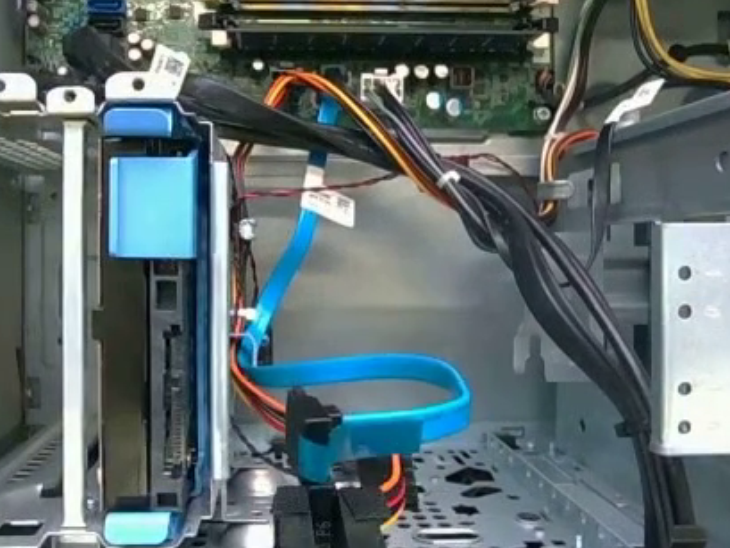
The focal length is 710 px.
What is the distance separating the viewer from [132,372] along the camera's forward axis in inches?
7.22

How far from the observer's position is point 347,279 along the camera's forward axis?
1.134 feet

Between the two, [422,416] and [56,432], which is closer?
[422,416]

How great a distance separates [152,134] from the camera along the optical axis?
175mm

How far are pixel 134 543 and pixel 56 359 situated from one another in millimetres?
173

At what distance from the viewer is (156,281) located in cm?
18.3

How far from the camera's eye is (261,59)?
0.314 metres

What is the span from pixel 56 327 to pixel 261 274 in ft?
0.332

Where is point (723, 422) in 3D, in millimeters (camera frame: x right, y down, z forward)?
(93, 38, 197)

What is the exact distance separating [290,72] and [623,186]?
0.139 m

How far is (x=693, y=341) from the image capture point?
19.5 cm

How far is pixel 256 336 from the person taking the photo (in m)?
0.261

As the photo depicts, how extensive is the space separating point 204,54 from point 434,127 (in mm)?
111

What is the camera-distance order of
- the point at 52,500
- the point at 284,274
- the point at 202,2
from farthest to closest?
the point at 202,2 > the point at 284,274 > the point at 52,500

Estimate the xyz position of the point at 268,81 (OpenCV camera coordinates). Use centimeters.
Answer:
(-4.4, -8.8, 31.8)

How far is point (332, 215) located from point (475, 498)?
0.122 metres

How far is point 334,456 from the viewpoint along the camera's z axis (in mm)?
180

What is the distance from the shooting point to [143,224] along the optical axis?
17.8 centimetres

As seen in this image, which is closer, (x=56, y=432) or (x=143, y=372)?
(x=143, y=372)

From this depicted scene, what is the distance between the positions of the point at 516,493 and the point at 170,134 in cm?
19.4

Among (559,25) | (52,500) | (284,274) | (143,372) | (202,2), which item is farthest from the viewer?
(559,25)

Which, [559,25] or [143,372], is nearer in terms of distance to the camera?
[143,372]

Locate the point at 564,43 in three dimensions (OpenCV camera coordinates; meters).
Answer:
(0.094, -0.109, 0.344)
